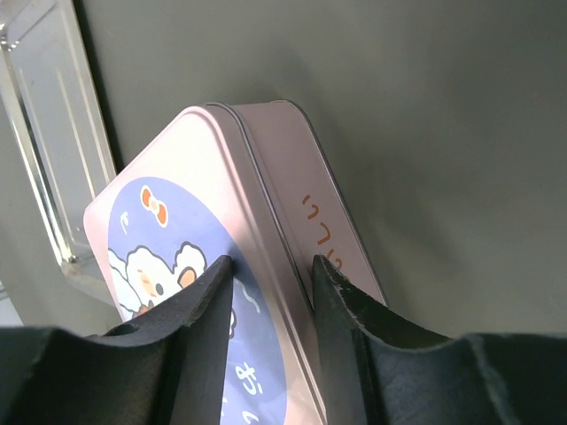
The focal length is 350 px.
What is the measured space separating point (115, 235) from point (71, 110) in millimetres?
209

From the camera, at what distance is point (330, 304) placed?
0.10 metres

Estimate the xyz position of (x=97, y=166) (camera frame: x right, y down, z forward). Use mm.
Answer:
(-188, -50, 348)

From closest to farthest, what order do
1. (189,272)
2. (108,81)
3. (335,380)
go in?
(335,380) → (189,272) → (108,81)

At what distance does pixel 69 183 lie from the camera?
0.41 meters

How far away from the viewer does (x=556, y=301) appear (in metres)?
0.13

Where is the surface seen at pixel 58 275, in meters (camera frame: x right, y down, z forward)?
(-0.361, 0.097, 0.550)

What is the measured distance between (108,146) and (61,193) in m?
0.18

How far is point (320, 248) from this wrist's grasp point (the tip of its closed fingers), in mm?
21

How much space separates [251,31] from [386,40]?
0.08 metres

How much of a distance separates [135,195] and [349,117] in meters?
0.12

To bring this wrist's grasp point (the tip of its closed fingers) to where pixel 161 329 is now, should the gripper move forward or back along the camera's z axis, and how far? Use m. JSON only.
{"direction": "back", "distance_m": 0.077}

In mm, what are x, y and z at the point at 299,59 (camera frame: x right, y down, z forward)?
(8, -77, 171)

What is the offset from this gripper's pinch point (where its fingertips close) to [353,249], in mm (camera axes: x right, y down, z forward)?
(37, -4, 16)

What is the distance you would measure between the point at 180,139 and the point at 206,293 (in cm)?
7.5

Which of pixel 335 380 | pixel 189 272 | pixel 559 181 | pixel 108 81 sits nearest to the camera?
pixel 335 380

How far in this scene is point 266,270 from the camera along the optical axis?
0.439 ft

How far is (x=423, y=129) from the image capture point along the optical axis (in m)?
0.14

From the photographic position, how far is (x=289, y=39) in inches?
6.72

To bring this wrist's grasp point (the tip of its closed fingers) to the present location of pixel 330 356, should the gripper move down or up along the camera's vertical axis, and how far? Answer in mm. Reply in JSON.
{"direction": "down", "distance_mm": 21}

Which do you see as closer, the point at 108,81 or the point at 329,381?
the point at 329,381

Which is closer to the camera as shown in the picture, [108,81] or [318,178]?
[318,178]

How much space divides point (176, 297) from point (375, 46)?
0.417 ft

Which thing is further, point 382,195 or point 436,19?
point 382,195

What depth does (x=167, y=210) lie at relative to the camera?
16.9 cm

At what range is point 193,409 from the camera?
0.234 ft

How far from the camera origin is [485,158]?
5.22 inches
